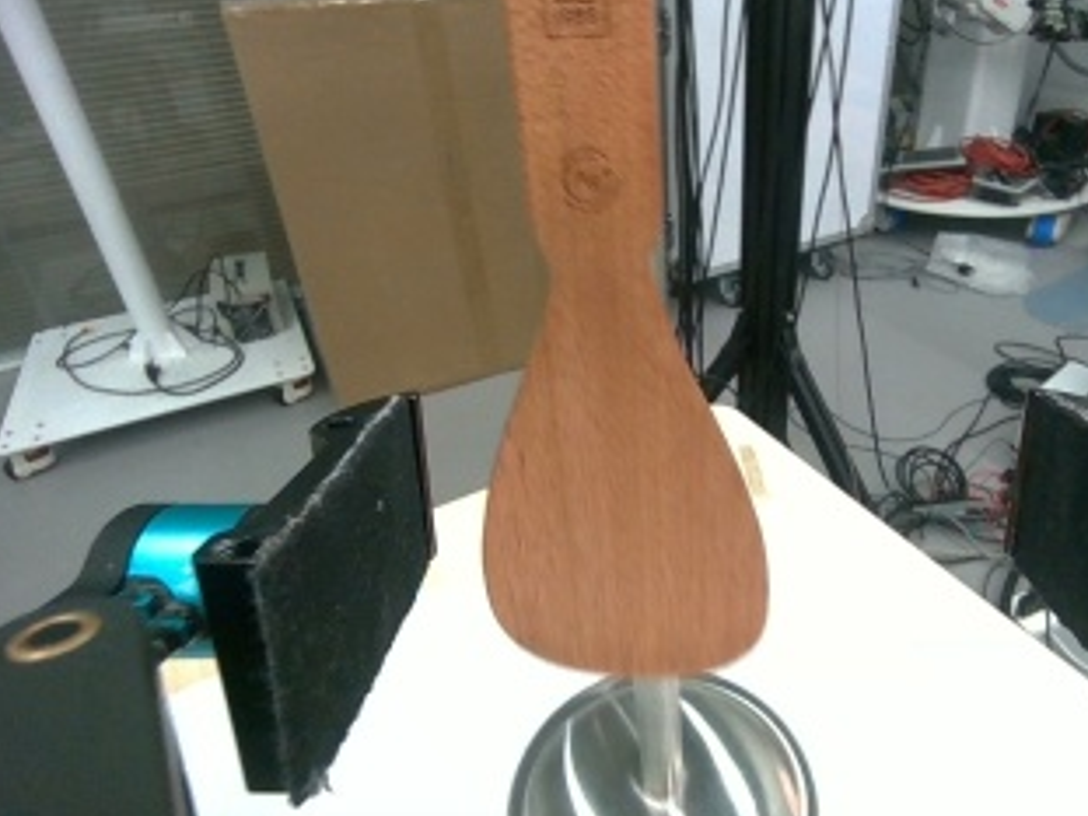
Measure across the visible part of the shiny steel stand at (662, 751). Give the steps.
True size ≈ 13.5 cm
Edge pixels: (530, 751), (799, 751)
Size in pixels = 799 - 530 = 269 px
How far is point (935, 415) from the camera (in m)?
1.792
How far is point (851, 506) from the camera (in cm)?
54.8
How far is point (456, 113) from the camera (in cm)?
163.1
